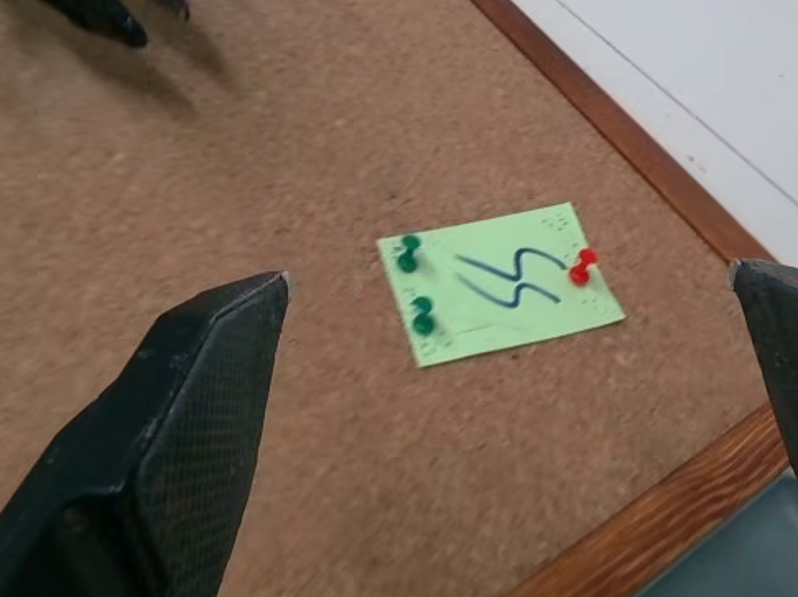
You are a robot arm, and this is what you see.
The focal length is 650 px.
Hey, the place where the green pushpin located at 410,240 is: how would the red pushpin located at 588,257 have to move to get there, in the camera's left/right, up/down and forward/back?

2.4 inches to the left; 0.2 inches up; 0.0 inches back.

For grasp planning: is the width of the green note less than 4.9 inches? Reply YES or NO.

YES.

